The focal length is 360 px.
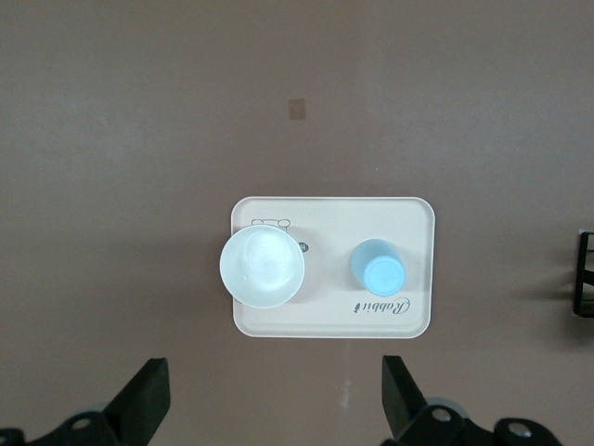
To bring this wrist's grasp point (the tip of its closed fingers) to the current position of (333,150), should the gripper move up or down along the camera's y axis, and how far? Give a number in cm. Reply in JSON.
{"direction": "up", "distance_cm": 17.7}

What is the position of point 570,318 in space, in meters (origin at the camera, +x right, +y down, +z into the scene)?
(0.421, 0.142, 0.555)

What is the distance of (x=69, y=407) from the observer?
59.9 centimetres

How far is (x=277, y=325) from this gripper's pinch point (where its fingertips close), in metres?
0.418

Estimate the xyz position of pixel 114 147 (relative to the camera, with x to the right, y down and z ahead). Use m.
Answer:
(-0.283, -0.122, 0.546)

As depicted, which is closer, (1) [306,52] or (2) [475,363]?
(1) [306,52]

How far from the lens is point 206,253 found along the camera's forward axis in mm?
562

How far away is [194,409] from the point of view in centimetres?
59.3

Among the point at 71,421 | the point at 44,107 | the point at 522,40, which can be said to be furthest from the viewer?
the point at 44,107

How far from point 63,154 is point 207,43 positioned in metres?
0.279

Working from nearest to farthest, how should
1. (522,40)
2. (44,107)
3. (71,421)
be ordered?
(71,421) < (522,40) < (44,107)

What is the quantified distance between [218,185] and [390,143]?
265 mm

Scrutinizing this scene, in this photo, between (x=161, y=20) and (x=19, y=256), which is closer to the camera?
(x=161, y=20)

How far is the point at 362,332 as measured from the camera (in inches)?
22.36

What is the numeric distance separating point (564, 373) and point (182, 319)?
615 mm

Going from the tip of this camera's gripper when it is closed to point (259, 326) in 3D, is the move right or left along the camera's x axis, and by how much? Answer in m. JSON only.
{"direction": "left", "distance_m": 0.054}

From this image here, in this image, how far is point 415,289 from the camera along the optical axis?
557mm

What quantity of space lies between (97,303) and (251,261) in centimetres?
26.6

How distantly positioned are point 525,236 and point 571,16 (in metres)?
0.315

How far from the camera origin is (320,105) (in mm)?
529

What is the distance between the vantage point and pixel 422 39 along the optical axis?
1.683 ft

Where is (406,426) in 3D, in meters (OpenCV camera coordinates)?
(0.033, 0.063, 0.112)

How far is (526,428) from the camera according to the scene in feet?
0.307

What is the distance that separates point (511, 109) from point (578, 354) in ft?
1.300

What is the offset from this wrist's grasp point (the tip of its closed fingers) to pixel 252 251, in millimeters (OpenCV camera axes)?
(-60, -26, 379)

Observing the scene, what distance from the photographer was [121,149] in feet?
1.793
